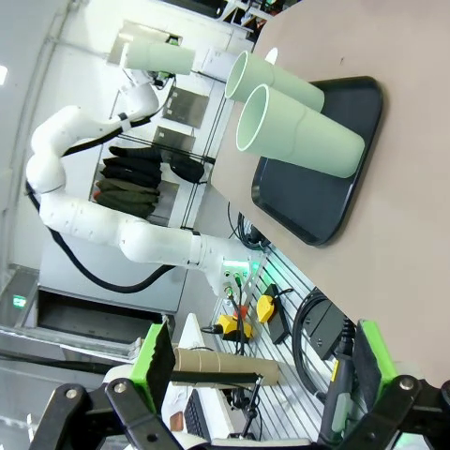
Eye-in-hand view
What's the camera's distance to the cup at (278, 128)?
around 37.4 centimeters

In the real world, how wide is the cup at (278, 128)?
around 7.3 centimeters

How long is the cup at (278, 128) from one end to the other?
around 16.9 centimeters

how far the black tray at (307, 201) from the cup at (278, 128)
around 19.5 centimeters

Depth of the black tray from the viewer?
around 54.7 centimeters

